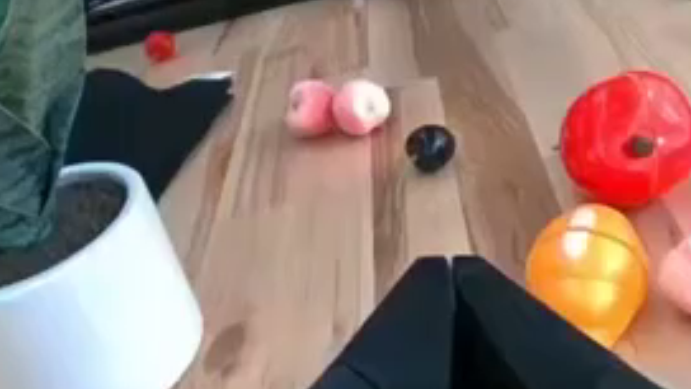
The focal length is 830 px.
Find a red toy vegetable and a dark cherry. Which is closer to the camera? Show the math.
Red toy vegetable: pixel (631, 130), depth ~ 34.6 cm
Dark cherry: pixel (428, 146), depth ~ 42.9 cm
Depths: 34.6 < 42.9
Closer to the camera: red toy vegetable
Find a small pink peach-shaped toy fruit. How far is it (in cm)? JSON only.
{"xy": [359, 108], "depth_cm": 47.9}
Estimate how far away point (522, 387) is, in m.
0.069
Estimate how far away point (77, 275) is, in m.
0.300
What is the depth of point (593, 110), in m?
0.355
